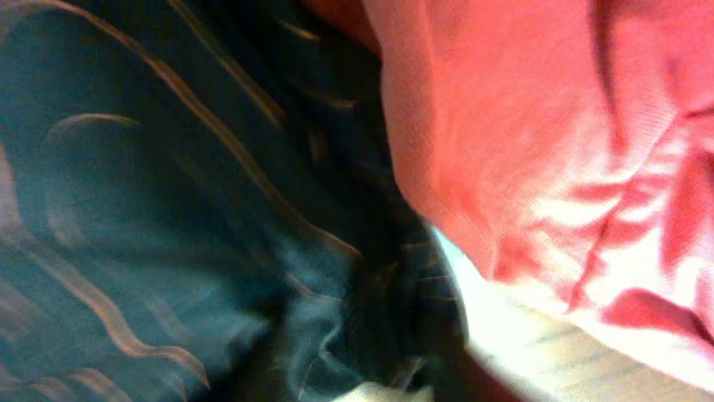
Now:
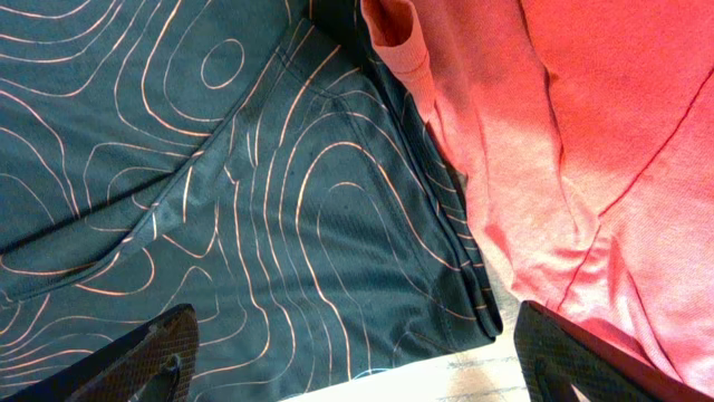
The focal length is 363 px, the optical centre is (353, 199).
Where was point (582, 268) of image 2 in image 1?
[618, 215]
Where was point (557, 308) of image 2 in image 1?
[573, 293]
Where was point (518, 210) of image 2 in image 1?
[500, 122]
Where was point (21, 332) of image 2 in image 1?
out of view
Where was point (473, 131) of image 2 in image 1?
out of view
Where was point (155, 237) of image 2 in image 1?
out of view
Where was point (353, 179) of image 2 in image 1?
[102, 104]
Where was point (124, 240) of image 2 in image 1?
out of view
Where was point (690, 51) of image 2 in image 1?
out of view
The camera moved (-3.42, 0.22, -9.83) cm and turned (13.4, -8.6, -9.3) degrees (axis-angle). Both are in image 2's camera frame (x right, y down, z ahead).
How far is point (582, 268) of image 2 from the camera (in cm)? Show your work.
Same point in image 1: (618, 215)
Lens distortion: small
Without the rotation = (618, 215) rotated by (-13.4, 8.6, 9.3) degrees = (717, 369)
Parallax in x = 717 - 582 = 135 px
Pixels from centre = 717 - 353 = 364 px
Depth = (focal length * move right - pixels from centre * move ahead) / parallax = (363 * (-3.42) - 364 * (-9.83)) / 135 = (-1241.46 - (-3578.12)) / 135 = 2336.66 / 135 = 17.3 cm
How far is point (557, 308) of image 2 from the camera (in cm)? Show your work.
Same point in image 1: (573, 293)
Lens distortion: small
Without the rotation = (573, 293) rotated by (-13.4, 8.6, 9.3) degrees = (657, 459)
Parallax in y = 459 - 308 = 151 px
Pixels from centre = 459 - 199 = 260 px
Depth = (focal length * move down - pixels from centre * move ahead) / parallax = (363 * 0.22 - 260 * (-9.83)) / 151 = (79.86 - (-2555.8)) / 151 = 2635.66 / 151 = 17.5 cm
